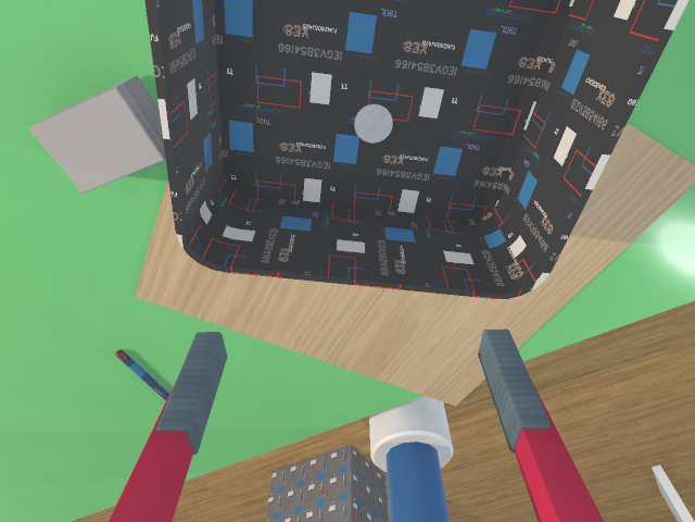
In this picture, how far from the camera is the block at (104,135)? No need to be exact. Approx. 248 millimeters.
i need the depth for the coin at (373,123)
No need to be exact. Approx. 267 millimeters.
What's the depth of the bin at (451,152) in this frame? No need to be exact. Approx. 280 millimeters.
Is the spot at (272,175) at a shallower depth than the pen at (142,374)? Yes.
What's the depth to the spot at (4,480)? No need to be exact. Approx. 541 millimeters.
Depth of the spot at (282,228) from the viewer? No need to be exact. Approx. 269 millimeters.
